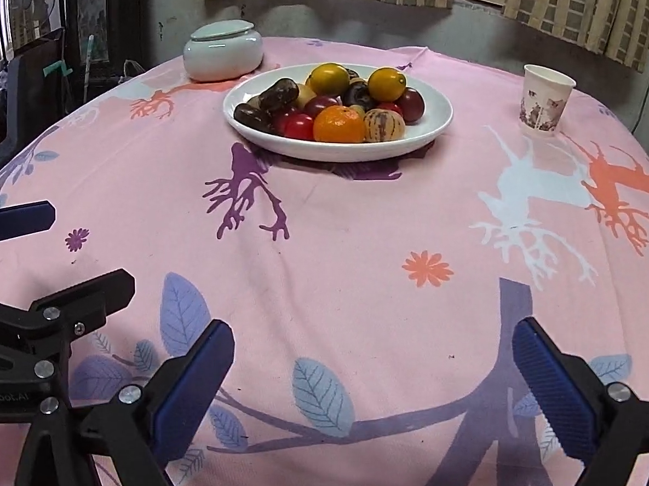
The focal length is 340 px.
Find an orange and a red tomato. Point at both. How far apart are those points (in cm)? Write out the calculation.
Orange: at (338, 125), depth ≈ 27.9 cm
Red tomato: at (298, 125), depth ≈ 29.6 cm
Offset across the image ≈ 4.0 cm
Depth offset = 29.6 − 27.9 = 1.7 cm
Straight-line distance = √(offset across the image² + depth offset²) = √(4.0² + 1.7²) = 4.3 cm
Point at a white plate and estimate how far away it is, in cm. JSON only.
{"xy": [350, 151], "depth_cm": 26.9}
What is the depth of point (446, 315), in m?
0.196
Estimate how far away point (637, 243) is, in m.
0.245
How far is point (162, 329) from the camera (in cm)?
16.6
